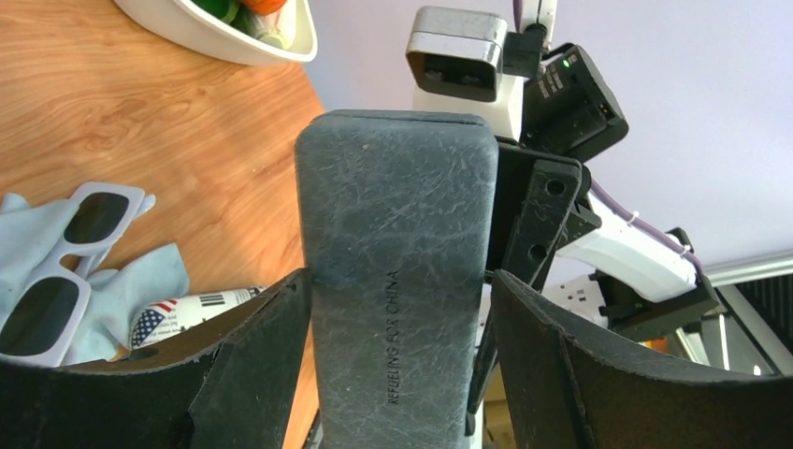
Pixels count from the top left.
<question>From the wrist camera, does the light blue cloth near (150, 281) show up left or right of the gripper? Format: JSON</question>
<answer>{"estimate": "left"}</answer>
<question>How far should I advance the hand so its fingertips are level with the light blue cloth near (150, 281)? (Unit: centimeters) Format: JSON</question>
<answer>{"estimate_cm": 9.0}</answer>
<question>What is the fingertip distance to the grey case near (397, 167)? (Unit: centimeters) Format: JSON</question>
<answer>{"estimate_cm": 4.3}</answer>
